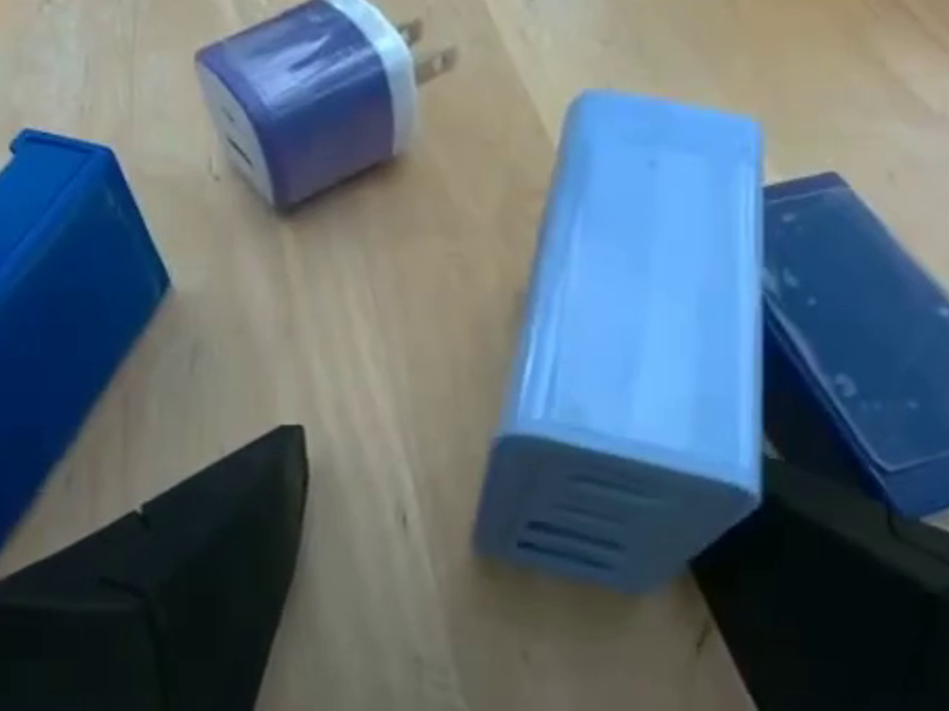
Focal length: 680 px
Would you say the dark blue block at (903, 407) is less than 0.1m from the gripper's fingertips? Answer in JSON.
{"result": true}
